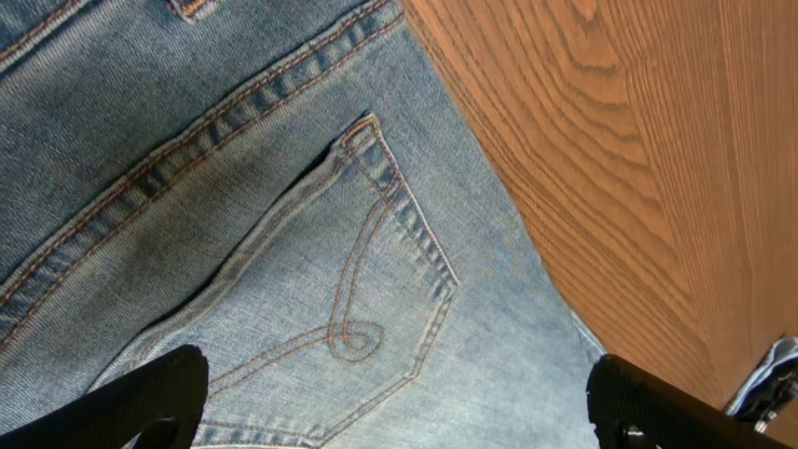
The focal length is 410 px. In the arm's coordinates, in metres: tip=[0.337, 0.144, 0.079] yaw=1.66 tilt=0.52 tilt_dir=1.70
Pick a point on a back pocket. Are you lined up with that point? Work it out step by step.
Back pocket: at (312, 322)
Spot straight below the gripper: (287, 225)
Error right in the image ≈ 0.006 m
Error up in the image ≈ -0.053 m
Image right, in the arm's axes = (cos(yaw), sin(yaw)) = (cos(1.66), sin(1.66)) = (-0.089, 0.996)
Image up, in the arm's axes = (-sin(yaw), cos(yaw)) = (-0.996, -0.089)
Move = error right * image right + error up * image up = 0.006 * (-0.089, 0.996) + (-0.053) * (-0.996, -0.089) = (0.052, 0.011) m
Goal = tip + move = (0.337, 0.144) + (0.052, 0.011) = (0.389, 0.155) m
Length of the move = sqrt(0.052^2 + 0.011^2) = 0.053 m
Lined up (within 0.02 m)? 0.053 >= 0.02, so no
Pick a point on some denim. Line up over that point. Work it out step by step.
Denim: at (258, 213)
Spot straight below the gripper: (287, 225)
Error right in the image ≈ -0.011 m
Error up in the image ≈ 0.007 m
Image right, in the arm's axes = (cos(yaw), sin(yaw)) = (cos(1.66), sin(1.66)) = (-0.089, 0.996)
Image up, in the arm's axes = (-sin(yaw), cos(yaw)) = (-0.996, -0.089)
Move = error right * image right + error up * image up = -0.011 * (-0.089, 0.996) + 0.007 * (-0.996, -0.089) = (-0.006, -0.012) m
Goal = tip + move = (0.337, 0.144) + (-0.006, -0.012) = (0.331, 0.132) m
Length of the move = sqrt((-0.006)^2 + (-0.012)^2) = 0.013 m
Lined up to begin with (within 0.02 m)? 0.013 < 0.02, so yes
